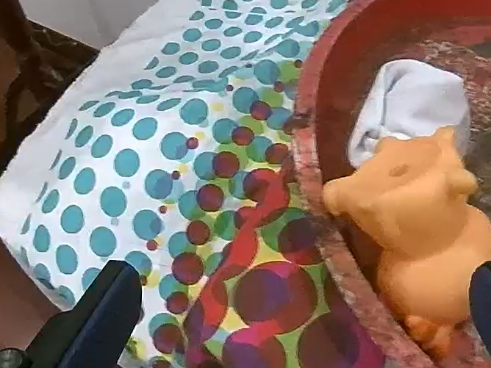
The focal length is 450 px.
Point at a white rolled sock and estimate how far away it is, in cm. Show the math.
Pixel: (414, 103)
Edges: (357, 116), (468, 101)
Size in pixels = sqrt((468 - 357)^2 + (116 - 101)^2) = 112 px
Actual size: about 5.1 cm
Distance = focal length * actual size / size in pixels = 450 * 5.1 / 112 = 20.5 cm
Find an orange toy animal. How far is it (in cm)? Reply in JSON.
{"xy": [418, 224], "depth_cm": 13.8}
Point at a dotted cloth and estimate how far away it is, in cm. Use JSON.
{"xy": [176, 158], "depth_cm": 36.2}
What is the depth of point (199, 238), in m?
0.349
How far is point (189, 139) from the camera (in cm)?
36.8
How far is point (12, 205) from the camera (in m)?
0.368
